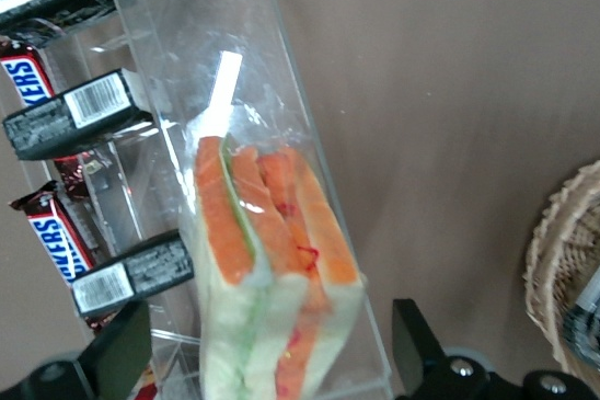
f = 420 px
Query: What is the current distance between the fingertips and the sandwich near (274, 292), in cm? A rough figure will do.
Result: 4
